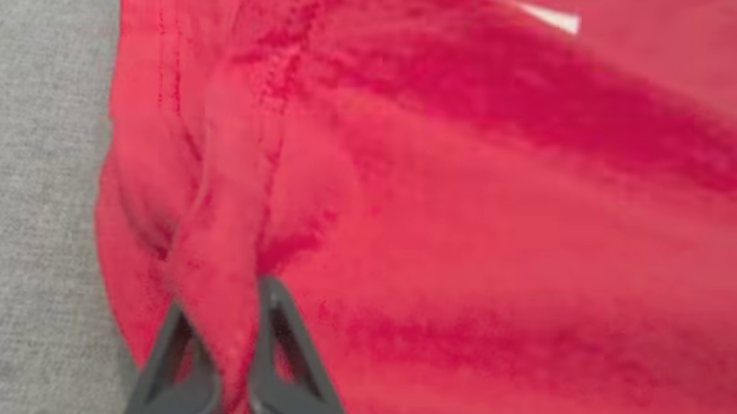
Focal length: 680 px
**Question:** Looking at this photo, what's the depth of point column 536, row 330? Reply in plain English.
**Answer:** From where the picture was taken, point column 536, row 330 is about 13.8 centimeters away.

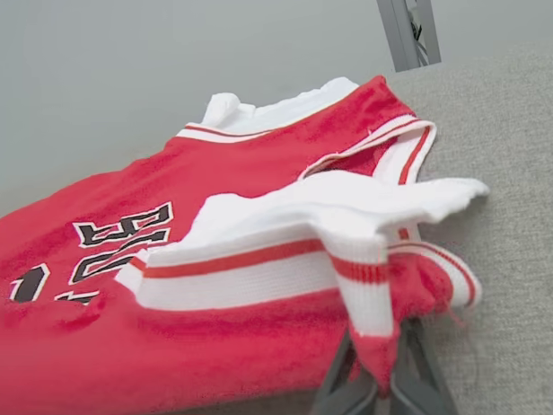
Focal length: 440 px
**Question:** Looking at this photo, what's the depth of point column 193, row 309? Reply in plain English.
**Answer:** From where the picture was taken, point column 193, row 309 is about 14.3 centimeters away.

